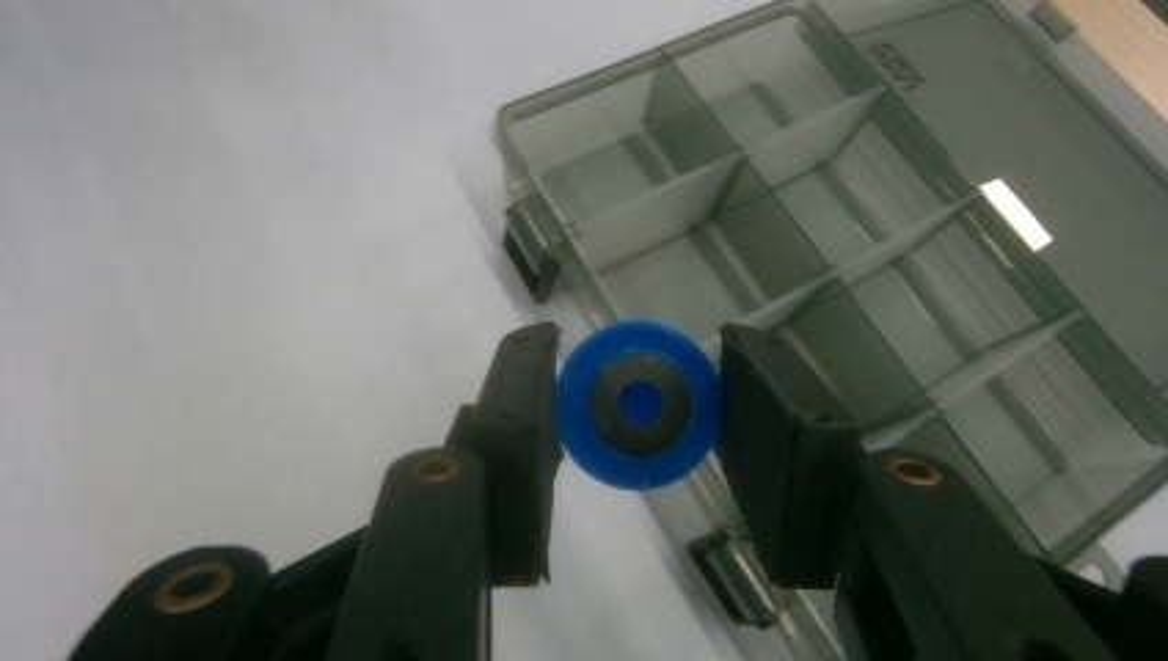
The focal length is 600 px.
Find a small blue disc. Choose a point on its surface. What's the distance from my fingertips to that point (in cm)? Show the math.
Where the fingertips would meet: at (630, 365), depth ~ 11.2 cm
Small blue disc: at (626, 340), depth ~ 8.7 cm
Forward = object depth - fingertip depth = 8.7 - 11.2 = -2.5 cm
Right of the fingertips ~ -0.2 cm
Down from the fingertips ~ -0.5 cm
Straight-line distance = sqrt(forward**2 + right**2 + down**2) = sqrt((-2.5)**2 + (-0.2)**2 + (-0.5)**2) = 2.6 cm
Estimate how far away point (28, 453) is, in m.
0.176
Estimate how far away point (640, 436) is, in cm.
8.7
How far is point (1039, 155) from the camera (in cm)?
25.2
